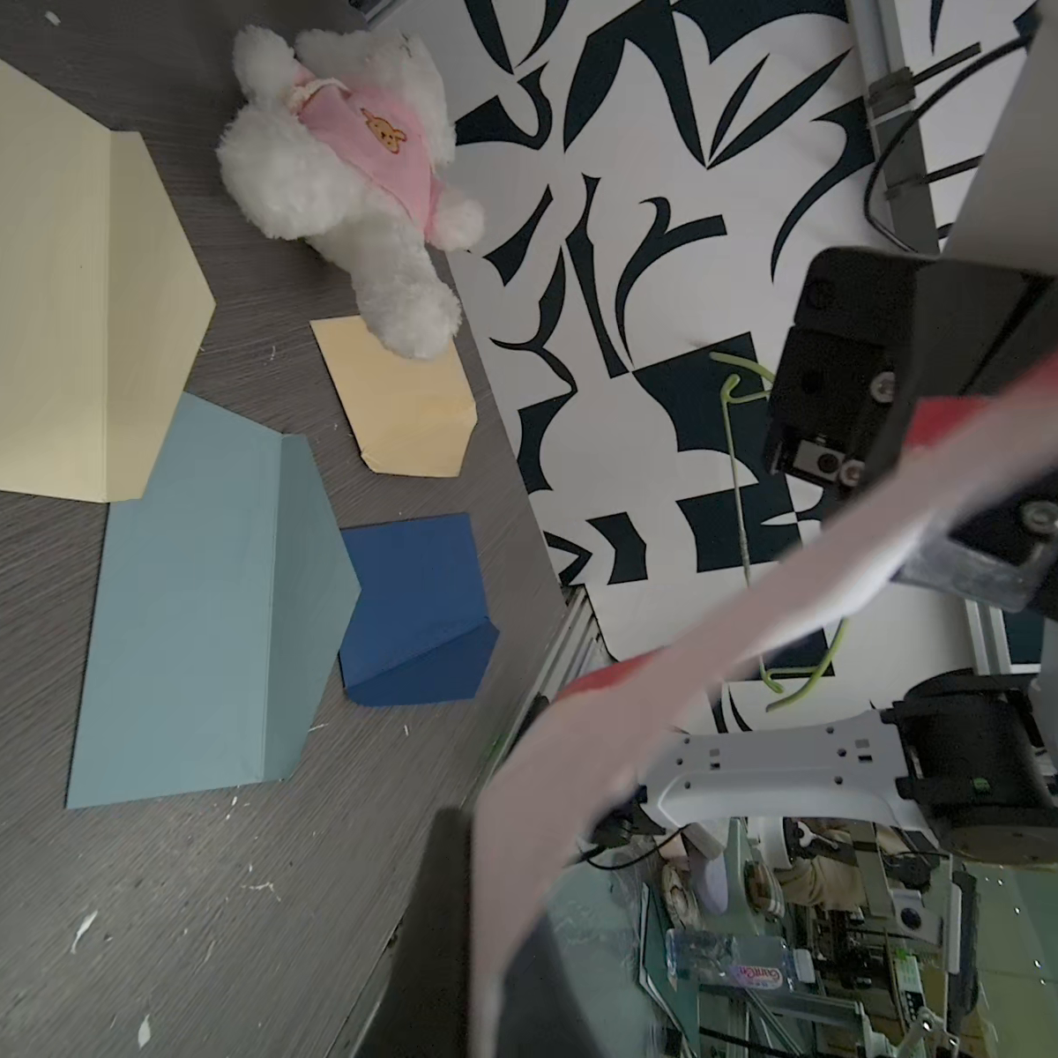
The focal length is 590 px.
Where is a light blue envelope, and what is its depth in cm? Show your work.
Position in the image: (228, 585)
Endpoints: (97, 596), (343, 632)
Size in pixels = sqrt((343 - 97)**2 + (632 - 596)**2) = 249 px
Real size ~ 14.5 cm
Depth = focal length * real size / size in pixels = 590 * 14.5 / 249 = 34.4 cm
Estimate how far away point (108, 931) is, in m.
0.28
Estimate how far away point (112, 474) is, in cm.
31.8
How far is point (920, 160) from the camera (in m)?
0.53
